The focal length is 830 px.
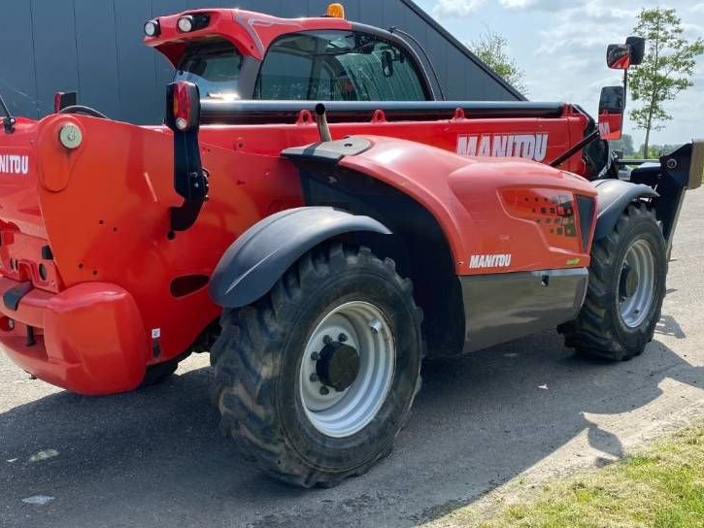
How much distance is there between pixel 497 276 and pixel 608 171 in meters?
2.70

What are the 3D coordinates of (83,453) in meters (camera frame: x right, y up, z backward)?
(-1.30, -0.92, -3.97)

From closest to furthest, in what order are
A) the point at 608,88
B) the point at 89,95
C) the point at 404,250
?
the point at 404,250
the point at 608,88
the point at 89,95

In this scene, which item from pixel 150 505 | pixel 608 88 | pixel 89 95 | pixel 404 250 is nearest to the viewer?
pixel 150 505

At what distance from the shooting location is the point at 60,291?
340 cm

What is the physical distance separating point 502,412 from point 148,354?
1969 millimetres

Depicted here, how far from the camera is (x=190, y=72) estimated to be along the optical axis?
5.11 meters

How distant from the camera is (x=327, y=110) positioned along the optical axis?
4.33 meters

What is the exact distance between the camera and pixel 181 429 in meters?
4.25

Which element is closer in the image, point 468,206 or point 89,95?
point 468,206

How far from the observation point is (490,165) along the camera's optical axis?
419 cm

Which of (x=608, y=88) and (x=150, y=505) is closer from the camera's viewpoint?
(x=150, y=505)

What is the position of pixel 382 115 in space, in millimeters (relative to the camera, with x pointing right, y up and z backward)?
(164, 820, -4590)

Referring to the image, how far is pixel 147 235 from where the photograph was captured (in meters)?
3.53

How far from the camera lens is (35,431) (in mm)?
4257

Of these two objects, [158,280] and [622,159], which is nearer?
[158,280]

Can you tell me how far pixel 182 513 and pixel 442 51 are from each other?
1594 cm

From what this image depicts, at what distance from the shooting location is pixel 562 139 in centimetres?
595

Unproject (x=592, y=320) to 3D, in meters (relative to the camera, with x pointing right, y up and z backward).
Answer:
(1.44, -0.34, -5.09)

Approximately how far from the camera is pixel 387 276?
3.66m

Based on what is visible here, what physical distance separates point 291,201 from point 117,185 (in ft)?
3.28

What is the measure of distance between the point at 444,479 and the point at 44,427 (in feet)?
7.03

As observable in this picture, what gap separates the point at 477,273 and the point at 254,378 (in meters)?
1.31
